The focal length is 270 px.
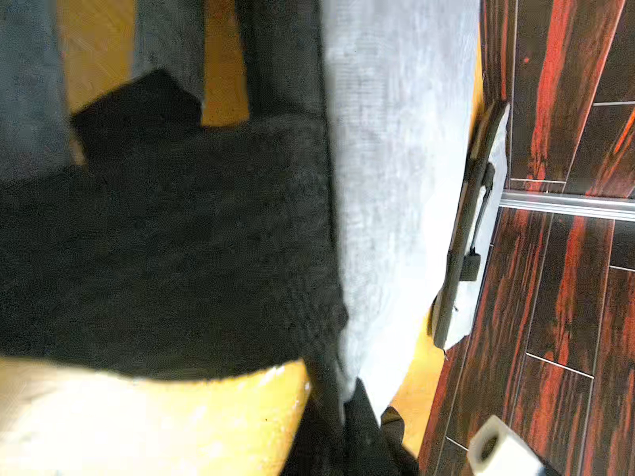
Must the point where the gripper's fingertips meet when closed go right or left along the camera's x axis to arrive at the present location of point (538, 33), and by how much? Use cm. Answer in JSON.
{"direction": "right", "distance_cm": 31.1}

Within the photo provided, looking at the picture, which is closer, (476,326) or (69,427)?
(69,427)

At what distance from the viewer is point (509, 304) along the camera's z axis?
62.3 centimetres

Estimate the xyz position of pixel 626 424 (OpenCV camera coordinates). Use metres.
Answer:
(0.561, 0.316, 0.459)

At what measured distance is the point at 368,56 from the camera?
8.0 cm

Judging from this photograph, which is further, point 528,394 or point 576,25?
point 528,394

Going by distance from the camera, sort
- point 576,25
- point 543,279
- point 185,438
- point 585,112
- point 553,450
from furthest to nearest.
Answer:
point 543,279
point 553,450
point 585,112
point 576,25
point 185,438

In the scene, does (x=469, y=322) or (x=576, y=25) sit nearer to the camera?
(x=576, y=25)

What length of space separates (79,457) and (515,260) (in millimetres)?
807

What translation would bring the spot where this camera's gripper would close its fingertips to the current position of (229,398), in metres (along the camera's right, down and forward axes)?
(-0.050, 0.030, 0.049)

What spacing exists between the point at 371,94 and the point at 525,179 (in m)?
0.732

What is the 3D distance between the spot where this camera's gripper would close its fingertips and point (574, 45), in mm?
539

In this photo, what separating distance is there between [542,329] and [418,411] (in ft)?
1.090

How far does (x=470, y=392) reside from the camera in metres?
0.601

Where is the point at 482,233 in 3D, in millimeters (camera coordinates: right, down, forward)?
(290, -8, 456)

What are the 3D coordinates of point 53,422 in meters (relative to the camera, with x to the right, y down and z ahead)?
(-0.084, 0.055, 0.089)

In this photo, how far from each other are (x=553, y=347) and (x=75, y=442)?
76.2 centimetres

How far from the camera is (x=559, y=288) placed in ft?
1.913

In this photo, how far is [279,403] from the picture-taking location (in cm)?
17.7

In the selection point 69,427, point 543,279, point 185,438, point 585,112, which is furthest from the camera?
point 543,279

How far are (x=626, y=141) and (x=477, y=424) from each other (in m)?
0.586

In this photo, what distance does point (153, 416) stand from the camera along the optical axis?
0.114m

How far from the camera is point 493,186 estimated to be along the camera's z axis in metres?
0.459

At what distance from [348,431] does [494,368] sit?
695mm

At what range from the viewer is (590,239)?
0.587 metres

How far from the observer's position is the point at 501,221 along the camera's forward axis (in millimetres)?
704

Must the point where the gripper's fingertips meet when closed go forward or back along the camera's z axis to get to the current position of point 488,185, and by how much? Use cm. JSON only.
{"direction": "forward", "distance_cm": 30.6}
